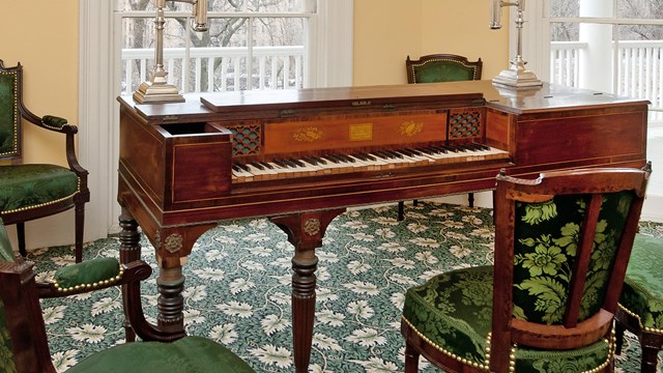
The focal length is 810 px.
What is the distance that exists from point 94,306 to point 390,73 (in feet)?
9.40

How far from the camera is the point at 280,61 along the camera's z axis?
569 cm

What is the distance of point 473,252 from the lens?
4.89 m

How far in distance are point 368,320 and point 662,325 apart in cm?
152

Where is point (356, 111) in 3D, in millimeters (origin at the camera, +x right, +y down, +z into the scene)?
(97, -287, 3082)

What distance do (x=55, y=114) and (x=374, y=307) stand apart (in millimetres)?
2286

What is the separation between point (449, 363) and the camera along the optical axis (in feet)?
7.80

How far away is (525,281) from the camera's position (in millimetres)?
2131

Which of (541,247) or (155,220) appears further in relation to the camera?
(155,220)

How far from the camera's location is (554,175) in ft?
6.50

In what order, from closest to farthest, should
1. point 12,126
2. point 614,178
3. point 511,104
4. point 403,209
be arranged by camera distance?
point 614,178 < point 511,104 < point 12,126 < point 403,209

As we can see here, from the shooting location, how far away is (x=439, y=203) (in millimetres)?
5969

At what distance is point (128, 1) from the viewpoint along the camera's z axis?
5113 millimetres

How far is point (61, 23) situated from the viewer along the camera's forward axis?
15.6 ft

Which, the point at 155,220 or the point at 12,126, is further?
the point at 12,126

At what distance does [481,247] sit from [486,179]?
188 cm

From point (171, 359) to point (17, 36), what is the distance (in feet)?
10.4

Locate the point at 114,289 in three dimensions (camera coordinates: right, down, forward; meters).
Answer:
(-1.12, 0.53, 4.18)

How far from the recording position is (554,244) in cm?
208

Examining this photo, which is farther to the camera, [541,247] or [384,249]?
[384,249]

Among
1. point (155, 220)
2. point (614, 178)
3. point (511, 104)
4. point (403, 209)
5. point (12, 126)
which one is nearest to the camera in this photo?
point (614, 178)

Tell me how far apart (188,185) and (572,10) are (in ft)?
13.1

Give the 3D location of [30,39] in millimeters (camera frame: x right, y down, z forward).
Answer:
(-1751, -853, 4699)
